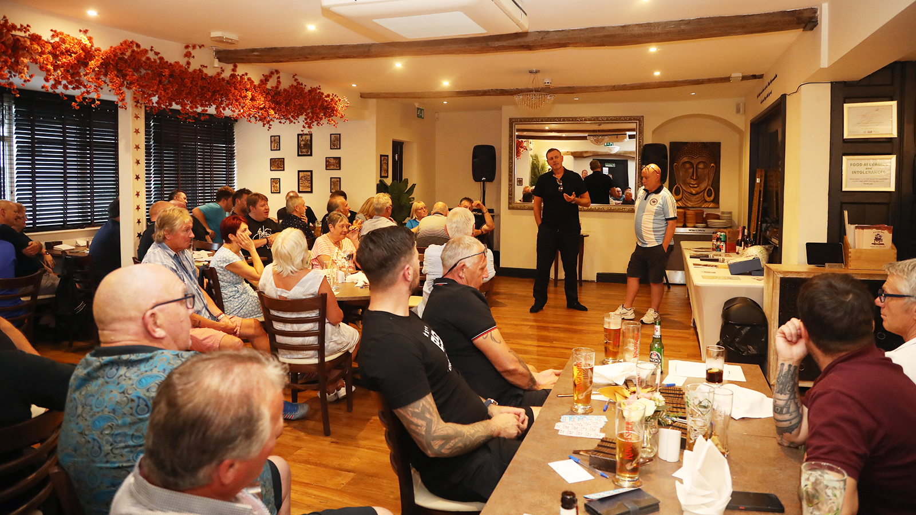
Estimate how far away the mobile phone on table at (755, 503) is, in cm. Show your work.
Opposite edges: (727, 504), (784, 508)
Actual size ≈ 14.2 cm
Apparent size = sqrt((784 - 727)^2 + (508 - 504)^2) = 57 px
Focal length ≈ 620 px
Distance = focal length * actual size / apparent size = 620 * 14.2 / 57 = 154.5 cm
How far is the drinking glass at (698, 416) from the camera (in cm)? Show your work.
Opposite edges: (692, 383), (692, 450)
Actual size ≈ 20.4 cm
Apparent size = 450 - 383 = 67 px
Distance = focal length * actual size / apparent size = 620 * 20.4 / 67 = 188.8 cm
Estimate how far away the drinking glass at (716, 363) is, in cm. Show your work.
Opposite edges: (715, 345), (714, 385)
Actual size ≈ 15.6 cm
Apparent size = sqrt((715 - 714)^2 + (385 - 345)^2) = 40 px
Distance = focal length * actual size / apparent size = 620 * 15.6 / 40 = 241.8 cm
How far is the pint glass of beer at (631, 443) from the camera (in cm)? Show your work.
Opposite edges: (630, 401), (627, 487)
Actual size ≈ 23.4 cm
Apparent size = sqrt((630 - 627)^2 + (487 - 401)^2) = 86 px
Distance = focal length * actual size / apparent size = 620 * 23.4 / 86 = 168.7 cm
